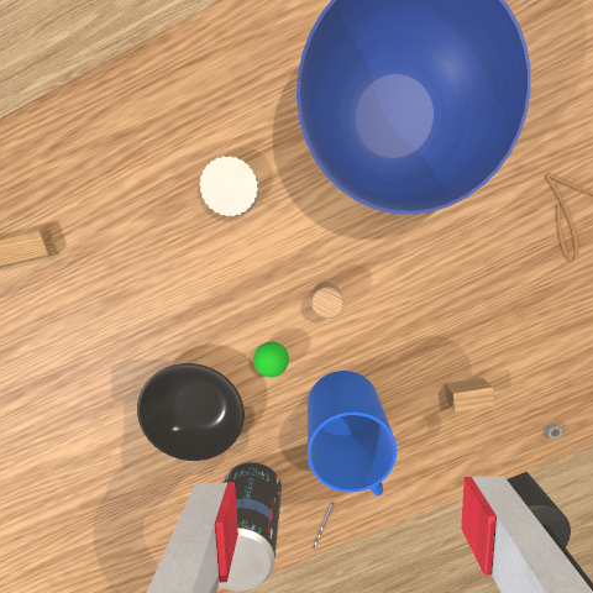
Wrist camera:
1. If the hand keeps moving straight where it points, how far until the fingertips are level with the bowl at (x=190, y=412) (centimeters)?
32.1 cm
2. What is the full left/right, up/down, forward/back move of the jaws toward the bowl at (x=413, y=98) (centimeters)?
right: 9.4 cm; up: 21.0 cm; forward: 31.5 cm
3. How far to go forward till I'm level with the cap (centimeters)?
30.3 cm
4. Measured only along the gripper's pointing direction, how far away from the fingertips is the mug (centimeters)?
31.3 cm
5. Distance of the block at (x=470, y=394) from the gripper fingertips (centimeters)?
35.9 cm
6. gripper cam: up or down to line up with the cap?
up
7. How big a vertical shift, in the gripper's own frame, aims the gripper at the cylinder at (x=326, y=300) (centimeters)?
up: 0.5 cm
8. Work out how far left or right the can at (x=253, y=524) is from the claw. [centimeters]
left: 6.9 cm
